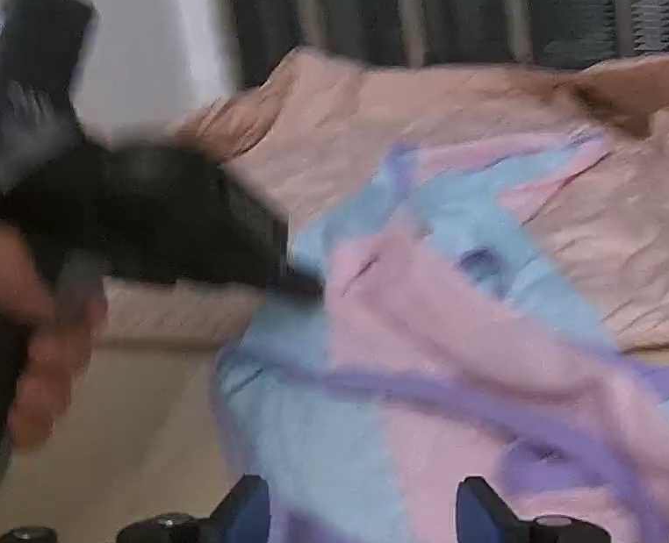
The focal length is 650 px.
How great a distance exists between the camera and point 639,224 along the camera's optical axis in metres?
0.383

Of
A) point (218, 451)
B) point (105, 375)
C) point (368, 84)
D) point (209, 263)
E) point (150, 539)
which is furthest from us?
point (368, 84)

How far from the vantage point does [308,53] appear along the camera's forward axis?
2.610 feet

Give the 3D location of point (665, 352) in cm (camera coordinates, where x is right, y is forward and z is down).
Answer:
(15.0, 27.1, 3.4)

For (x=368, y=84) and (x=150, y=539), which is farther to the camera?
(x=368, y=84)

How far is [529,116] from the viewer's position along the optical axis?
670 millimetres

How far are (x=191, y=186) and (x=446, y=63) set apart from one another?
27.33 inches

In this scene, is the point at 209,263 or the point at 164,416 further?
the point at 164,416

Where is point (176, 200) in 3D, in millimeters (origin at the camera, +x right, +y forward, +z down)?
(-51, 208, -24)

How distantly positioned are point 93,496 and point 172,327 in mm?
130

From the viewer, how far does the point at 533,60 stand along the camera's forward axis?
0.776 meters

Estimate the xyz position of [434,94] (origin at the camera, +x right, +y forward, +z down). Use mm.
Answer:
(119, 776, -218)

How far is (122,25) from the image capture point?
884 mm

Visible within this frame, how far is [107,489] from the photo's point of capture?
0.834 feet

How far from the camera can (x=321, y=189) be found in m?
0.556

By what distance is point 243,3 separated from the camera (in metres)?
0.918

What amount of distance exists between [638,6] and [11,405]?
782mm

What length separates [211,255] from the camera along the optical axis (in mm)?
233

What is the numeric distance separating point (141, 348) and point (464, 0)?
0.656 meters

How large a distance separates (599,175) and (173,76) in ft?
2.426

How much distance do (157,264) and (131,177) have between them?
41 millimetres

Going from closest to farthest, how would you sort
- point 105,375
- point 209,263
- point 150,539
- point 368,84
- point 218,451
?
point 150,539, point 209,263, point 218,451, point 105,375, point 368,84

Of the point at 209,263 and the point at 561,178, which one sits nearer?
the point at 209,263
